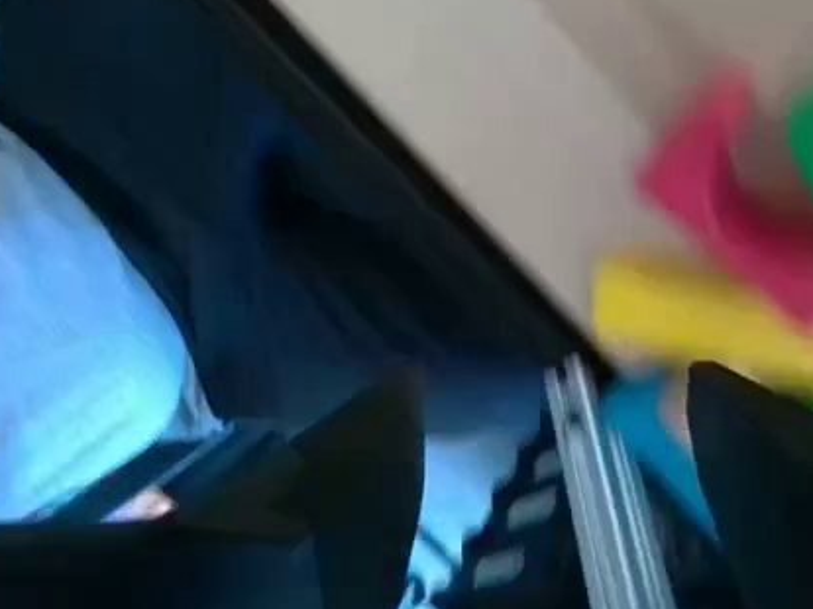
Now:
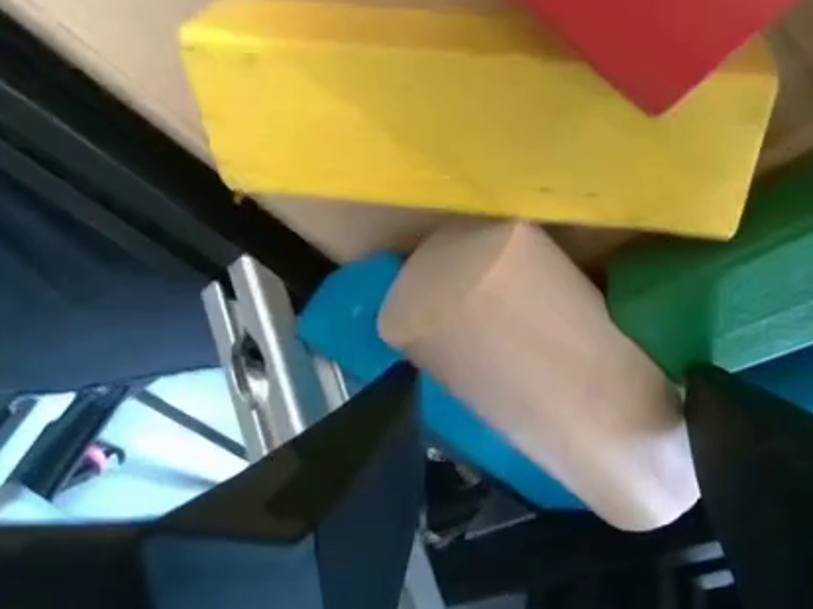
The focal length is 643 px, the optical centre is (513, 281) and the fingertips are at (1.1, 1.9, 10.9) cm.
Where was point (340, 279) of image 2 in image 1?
[630, 386]
